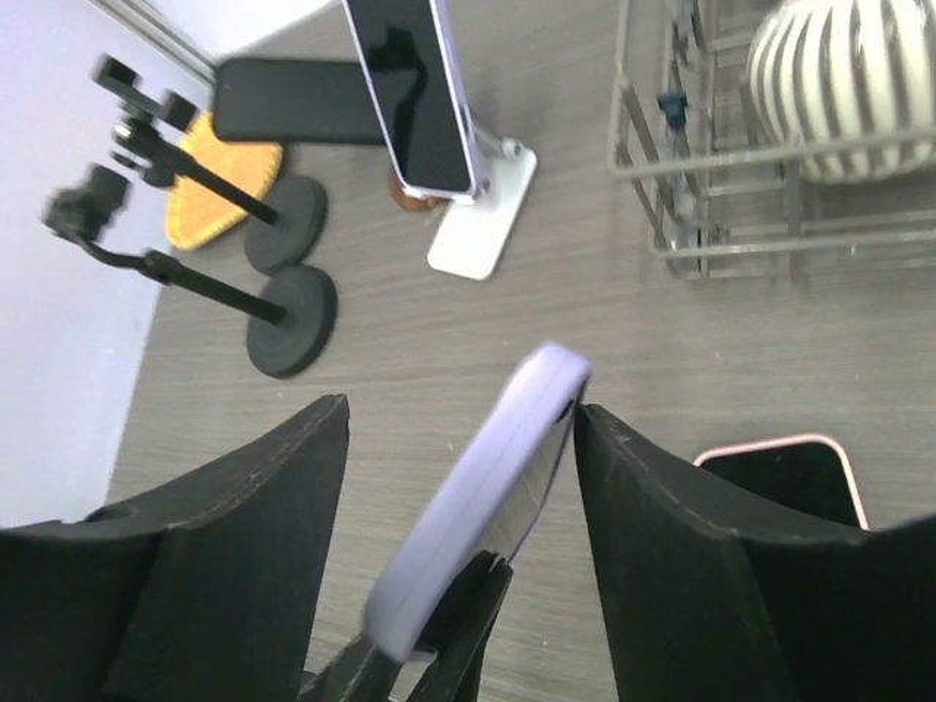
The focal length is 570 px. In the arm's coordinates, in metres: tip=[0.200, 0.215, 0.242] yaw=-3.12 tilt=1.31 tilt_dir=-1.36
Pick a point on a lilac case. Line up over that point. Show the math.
Lilac case: pixel (544, 388)
Spot straight below the gripper: (689, 503)
Gap right in the image ≈ 0.033 m (measured parallel to the ground, though from here the point appears left of the landing spot)
Gap up in the image ≈ -0.002 m
Image right, in the arm's axes = (cos(yaw), sin(yaw)) = (cos(-3.12), sin(-3.12)) = (-1.000, -0.022)
Image up, in the arm's axes = (-sin(yaw), cos(yaw)) = (0.022, -1.000)
Move = gap right × image right + gap up × image up = 0.033 × (-1.000, -0.022) + (-0.002) × (0.022, -1.000) = (-0.033, 0.001) m
New position = tip + move = (0.200, 0.215) + (-0.033, 0.001) = (0.167, 0.216) m
Distance to move = √((-0.033)² + 0.001²) = 0.033 m
Lined up before the move (within 0.02 m)? 0.033 ≥ 0.02, so no
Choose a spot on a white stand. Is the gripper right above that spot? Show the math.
White stand: pixel (473, 234)
Spot straight below the gripper: (689, 503)
Gap right in the image ≈ -0.132 m
Gap up in the image ≈ 0.212 m
Image right, in the arm's axes = (cos(yaw), sin(yaw)) = (cos(-3.12), sin(-3.12)) = (-1.000, -0.022)
Image up, in the arm's axes = (-sin(yaw), cos(yaw)) = (0.022, -1.000)
Move = gap right × image right + gap up × image up = -0.132 × (-1.000, -0.022) + 0.212 × (0.022, -1.000) = (0.137, -0.209) m
New position = tip + move = (0.200, 0.215) + (0.137, -0.209) = (0.337, 0.006) m
Distance to move = √(0.137² + (-0.209)²) = 0.250 m
Lined up (within 0.02 m)? 0.250 ≥ 0.02, so no
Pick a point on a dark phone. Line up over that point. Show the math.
Dark phone: pixel (398, 40)
Spot straight below the gripper: (689, 503)
Gap right in the image ≈ -0.096 m
Gap up in the image ≈ 0.265 m
Image right, in the arm's axes = (cos(yaw), sin(yaw)) = (cos(-3.12), sin(-3.12)) = (-1.000, -0.022)
Image up, in the arm's axes = (-sin(yaw), cos(yaw)) = (0.022, -1.000)
Move = gap right × image right + gap up × image up = -0.096 × (-1.000, -0.022) + 0.265 × (0.022, -1.000) = (0.102, -0.263) m
New position = tip + move = (0.200, 0.215) + (0.102, -0.263) = (0.302, -0.048) m
Distance to move = √(0.102² + (-0.263)²) = 0.282 m
Lined up before the move (within 0.02 m)? 0.282 ≥ 0.02, so no
